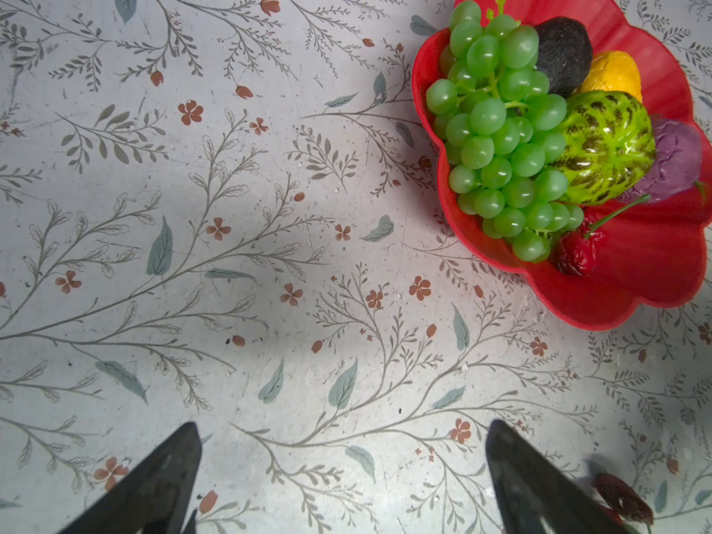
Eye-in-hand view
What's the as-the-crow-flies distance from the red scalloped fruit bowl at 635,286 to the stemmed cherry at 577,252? 50 millimeters
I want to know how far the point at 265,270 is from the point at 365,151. 113 millimeters
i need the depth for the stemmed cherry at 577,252 219 millimeters
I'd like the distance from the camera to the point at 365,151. 229 millimeters
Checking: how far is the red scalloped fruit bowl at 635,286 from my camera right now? 225 millimeters
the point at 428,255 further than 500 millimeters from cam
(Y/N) N
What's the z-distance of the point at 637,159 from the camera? 202 millimeters
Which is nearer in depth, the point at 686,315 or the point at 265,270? the point at 265,270
